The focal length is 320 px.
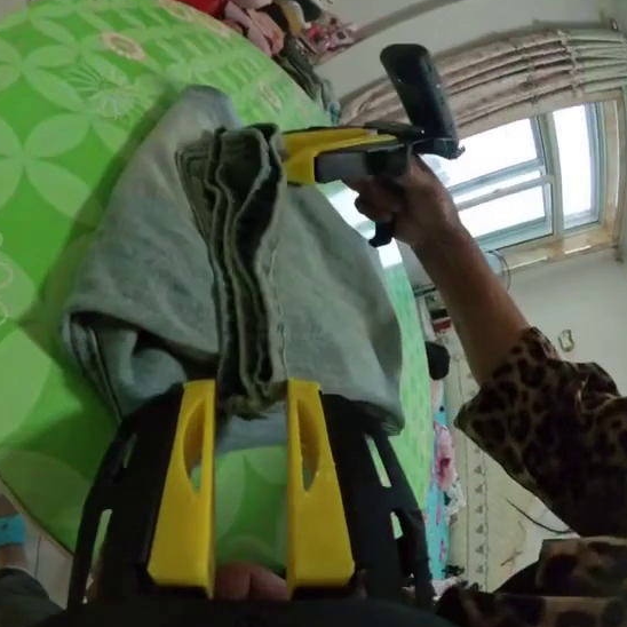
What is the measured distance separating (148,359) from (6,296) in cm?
8.7

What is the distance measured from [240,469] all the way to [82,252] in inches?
7.52

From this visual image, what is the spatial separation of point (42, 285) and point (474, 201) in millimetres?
3453

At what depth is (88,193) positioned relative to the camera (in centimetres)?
18.1

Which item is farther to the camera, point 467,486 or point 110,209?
point 467,486

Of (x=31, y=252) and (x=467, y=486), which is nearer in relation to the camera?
(x=31, y=252)

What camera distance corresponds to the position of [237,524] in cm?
19.6

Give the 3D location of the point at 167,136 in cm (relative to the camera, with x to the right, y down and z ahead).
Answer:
(-10.5, -14.7, 22.4)

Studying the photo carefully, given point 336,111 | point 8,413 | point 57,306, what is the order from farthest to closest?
point 336,111
point 57,306
point 8,413

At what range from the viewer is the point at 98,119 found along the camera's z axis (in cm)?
20.7

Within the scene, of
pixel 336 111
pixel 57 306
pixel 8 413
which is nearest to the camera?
pixel 8 413

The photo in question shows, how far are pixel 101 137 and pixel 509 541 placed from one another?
3.447m

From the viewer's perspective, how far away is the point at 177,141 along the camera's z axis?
231mm

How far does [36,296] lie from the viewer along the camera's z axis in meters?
0.132

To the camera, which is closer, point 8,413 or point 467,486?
point 8,413

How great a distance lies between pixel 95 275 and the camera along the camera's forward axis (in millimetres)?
137

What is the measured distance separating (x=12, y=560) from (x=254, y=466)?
3.076ft

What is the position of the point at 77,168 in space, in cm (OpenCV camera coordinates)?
(-15.4, -11.2, 17.8)

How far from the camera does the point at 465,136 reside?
2.065 m

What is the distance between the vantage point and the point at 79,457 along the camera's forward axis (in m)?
0.124

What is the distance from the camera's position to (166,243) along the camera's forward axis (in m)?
0.177

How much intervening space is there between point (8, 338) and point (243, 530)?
205 mm

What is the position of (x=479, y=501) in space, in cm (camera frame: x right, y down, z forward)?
(160.1, 155.3, 244.0)
